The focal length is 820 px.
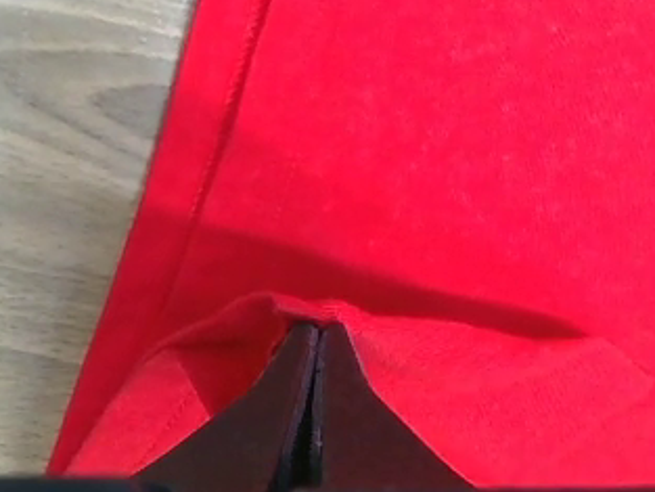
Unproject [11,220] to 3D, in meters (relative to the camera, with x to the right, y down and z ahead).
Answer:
(-0.074, -0.006, 0.194)

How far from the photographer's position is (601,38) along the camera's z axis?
23.3cm

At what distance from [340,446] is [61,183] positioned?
130mm

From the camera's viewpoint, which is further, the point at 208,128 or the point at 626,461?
the point at 626,461

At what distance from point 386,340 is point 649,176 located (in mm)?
99

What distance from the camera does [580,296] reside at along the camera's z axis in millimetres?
253

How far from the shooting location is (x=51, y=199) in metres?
0.196

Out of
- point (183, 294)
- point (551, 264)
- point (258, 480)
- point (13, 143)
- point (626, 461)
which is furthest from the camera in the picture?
point (626, 461)

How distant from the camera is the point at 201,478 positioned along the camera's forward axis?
80 mm

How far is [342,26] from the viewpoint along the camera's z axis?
0.207m

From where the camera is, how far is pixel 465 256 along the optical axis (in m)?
0.236

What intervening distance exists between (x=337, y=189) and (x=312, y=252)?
0.059 ft

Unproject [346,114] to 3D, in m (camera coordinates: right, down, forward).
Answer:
(0.005, -0.034, 0.214)

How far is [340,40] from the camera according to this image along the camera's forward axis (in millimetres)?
208

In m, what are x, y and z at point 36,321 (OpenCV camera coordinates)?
(-0.071, 0.018, 0.202)

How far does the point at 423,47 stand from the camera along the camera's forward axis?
0.216 m

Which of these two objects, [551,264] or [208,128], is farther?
[551,264]

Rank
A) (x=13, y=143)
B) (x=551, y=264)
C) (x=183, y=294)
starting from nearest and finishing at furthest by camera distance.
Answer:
(x=13, y=143)
(x=183, y=294)
(x=551, y=264)

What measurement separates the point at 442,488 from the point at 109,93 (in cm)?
14.5

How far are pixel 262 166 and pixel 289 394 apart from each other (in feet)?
0.365

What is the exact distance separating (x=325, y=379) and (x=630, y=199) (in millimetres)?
170

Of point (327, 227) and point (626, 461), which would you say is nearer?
point (327, 227)

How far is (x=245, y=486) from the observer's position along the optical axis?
0.254ft
